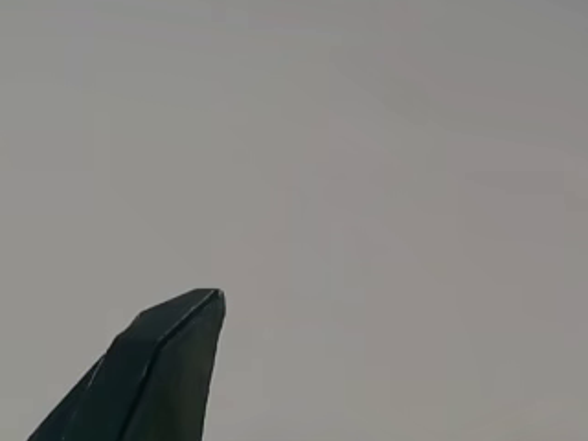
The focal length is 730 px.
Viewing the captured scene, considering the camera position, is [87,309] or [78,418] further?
[87,309]

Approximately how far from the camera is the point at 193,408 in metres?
0.107

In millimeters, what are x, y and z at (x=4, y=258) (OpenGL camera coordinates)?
(-108, -14, -279)

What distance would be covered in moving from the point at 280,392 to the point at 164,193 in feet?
0.389

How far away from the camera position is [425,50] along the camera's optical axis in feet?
1.506

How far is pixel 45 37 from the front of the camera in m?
0.438

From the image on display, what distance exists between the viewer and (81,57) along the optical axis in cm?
42.0

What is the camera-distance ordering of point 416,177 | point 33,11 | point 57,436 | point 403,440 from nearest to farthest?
1. point 57,436
2. point 403,440
3. point 416,177
4. point 33,11

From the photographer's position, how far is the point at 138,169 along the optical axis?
33.2cm

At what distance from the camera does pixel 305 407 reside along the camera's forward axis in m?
0.229

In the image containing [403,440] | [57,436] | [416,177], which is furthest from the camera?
[416,177]

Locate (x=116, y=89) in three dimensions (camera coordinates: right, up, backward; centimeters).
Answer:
(-9.2, 6.9, -39.2)

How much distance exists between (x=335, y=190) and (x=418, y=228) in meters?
0.043

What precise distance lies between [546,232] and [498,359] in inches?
3.33

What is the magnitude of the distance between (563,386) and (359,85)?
0.223 m

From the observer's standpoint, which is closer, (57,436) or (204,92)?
(57,436)

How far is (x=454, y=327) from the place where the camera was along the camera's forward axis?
261 millimetres

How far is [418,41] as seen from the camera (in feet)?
1.540

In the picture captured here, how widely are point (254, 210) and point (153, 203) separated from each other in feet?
0.140

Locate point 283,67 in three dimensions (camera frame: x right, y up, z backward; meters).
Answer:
(-0.005, 0.088, -0.426)

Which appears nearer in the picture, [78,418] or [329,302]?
[78,418]

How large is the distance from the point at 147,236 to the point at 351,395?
0.110 m

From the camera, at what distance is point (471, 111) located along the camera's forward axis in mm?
397
